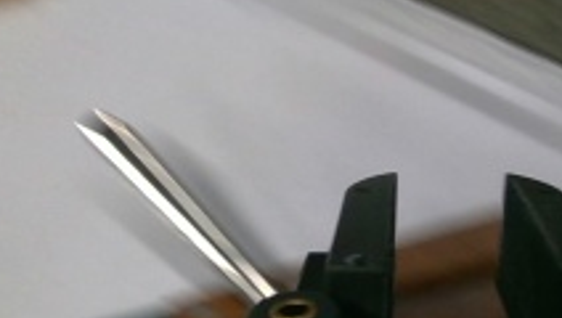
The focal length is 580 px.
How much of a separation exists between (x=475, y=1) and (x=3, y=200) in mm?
169

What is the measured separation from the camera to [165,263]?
0.586 feet

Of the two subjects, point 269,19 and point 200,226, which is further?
point 269,19

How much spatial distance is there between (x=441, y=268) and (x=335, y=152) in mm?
56

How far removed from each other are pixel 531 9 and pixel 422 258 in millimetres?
87

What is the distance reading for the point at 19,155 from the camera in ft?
0.712

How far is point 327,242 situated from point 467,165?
1.92 inches

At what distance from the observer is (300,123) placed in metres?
0.194

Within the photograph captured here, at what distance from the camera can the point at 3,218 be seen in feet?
0.667

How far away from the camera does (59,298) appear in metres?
0.181

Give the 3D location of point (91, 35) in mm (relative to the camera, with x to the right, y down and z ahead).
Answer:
(-71, -48, 242)

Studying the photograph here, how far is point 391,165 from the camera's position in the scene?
6.96 inches

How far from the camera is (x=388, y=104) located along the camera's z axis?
0.623 ft

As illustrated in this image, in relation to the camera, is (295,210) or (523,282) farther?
(295,210)

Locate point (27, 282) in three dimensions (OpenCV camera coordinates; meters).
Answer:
(-0.074, 0.037, 0.187)

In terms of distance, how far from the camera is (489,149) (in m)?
0.171

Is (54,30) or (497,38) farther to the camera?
(54,30)

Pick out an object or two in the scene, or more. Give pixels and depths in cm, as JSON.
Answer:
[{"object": "wooden handles", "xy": [449, 268], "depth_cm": 14.4}, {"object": "metal handle", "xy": [178, 205], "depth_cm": 18.9}]
